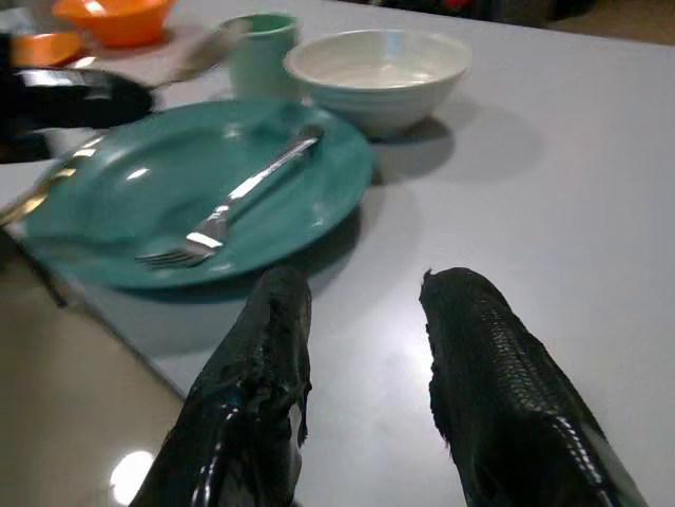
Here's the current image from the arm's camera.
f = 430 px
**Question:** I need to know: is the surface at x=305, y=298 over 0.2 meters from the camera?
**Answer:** No

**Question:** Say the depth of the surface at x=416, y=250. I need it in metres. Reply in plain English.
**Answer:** Close to 0.264 meters.

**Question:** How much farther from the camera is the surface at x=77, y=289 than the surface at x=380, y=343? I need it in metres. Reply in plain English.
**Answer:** Estimated 0.035 meters.

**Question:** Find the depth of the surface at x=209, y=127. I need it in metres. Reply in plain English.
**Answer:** It's roughly 0.367 meters from the lens.

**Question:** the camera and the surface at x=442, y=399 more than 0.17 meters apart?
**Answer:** No

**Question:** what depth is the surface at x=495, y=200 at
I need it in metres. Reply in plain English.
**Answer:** About 0.301 meters from the camera.

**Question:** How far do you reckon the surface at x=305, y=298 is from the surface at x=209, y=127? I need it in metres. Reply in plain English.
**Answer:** It's about 0.312 meters.

